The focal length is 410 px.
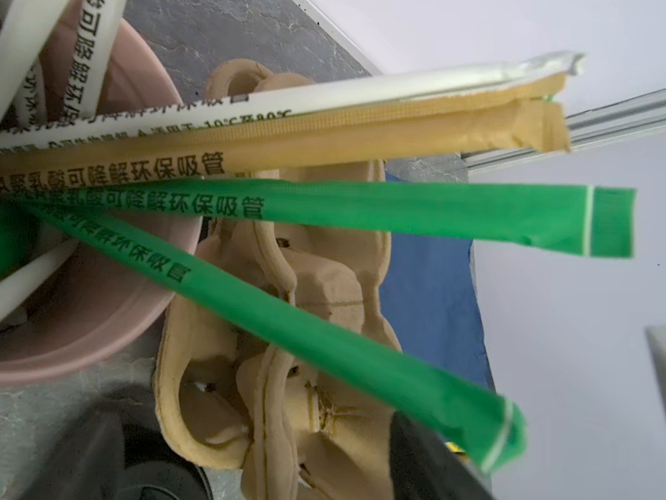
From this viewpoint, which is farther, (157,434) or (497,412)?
(157,434)

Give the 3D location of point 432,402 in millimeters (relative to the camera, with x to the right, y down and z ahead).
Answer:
(18, 26, 87)

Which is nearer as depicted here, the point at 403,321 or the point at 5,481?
the point at 5,481

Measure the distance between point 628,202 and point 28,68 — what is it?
0.147m

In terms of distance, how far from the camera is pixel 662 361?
0.094 m

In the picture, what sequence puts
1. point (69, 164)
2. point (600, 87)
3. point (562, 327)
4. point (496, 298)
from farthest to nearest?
point (496, 298)
point (562, 327)
point (600, 87)
point (69, 164)

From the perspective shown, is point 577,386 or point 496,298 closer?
point 577,386

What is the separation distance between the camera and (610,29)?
487 mm

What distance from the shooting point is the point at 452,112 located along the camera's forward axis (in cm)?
10.6

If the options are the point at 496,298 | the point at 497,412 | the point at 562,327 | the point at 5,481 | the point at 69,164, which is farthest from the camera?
the point at 496,298

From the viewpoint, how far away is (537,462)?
2.028ft

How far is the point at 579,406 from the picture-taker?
2.000 feet

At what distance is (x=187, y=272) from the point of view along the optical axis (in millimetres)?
105

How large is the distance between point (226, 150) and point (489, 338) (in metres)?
0.633

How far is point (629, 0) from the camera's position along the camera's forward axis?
45.1 centimetres

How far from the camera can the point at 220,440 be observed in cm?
19.2

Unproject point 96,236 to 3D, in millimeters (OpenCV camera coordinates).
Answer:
(-73, -3, 114)

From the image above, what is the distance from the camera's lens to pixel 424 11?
0.442 m

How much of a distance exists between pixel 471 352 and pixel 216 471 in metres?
0.259

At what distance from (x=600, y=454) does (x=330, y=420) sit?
49.0 centimetres

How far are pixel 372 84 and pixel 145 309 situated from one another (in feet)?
0.273

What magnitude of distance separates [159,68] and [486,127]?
9.1 cm

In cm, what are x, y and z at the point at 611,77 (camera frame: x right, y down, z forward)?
(32.7, -19.9, 55.9)
